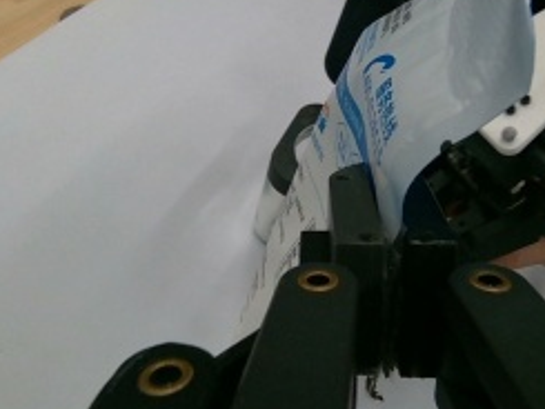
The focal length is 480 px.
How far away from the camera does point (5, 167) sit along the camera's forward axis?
348mm

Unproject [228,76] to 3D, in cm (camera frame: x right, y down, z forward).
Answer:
(-3.9, -11.5, 43.8)

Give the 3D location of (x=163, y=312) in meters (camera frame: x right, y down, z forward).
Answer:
(-0.066, 0.066, 0.306)

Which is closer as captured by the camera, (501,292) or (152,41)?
(501,292)

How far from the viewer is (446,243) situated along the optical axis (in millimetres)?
79

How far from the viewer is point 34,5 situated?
0.472 meters

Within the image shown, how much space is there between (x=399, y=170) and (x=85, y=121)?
1.107 ft

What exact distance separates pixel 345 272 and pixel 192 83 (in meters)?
0.377

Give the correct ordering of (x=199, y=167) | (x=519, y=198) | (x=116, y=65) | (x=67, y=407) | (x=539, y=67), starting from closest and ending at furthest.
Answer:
(x=539, y=67) → (x=519, y=198) → (x=67, y=407) → (x=199, y=167) → (x=116, y=65)

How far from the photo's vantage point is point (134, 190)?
0.353 m

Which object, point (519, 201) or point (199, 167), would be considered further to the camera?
point (199, 167)

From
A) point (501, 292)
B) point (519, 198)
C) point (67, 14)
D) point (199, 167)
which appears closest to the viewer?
point (501, 292)

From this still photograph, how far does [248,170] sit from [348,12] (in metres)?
0.143

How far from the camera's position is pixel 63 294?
0.995 ft

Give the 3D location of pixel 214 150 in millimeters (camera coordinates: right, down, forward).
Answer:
(-44, -43, 387)

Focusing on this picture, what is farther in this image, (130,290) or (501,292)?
(130,290)

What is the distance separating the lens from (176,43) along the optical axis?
45.2 centimetres

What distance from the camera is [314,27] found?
1.658 feet

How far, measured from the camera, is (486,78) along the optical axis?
0.086m

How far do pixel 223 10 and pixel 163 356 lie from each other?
1.591 ft

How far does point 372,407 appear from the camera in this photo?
290mm

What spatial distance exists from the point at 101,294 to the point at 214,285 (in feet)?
0.224
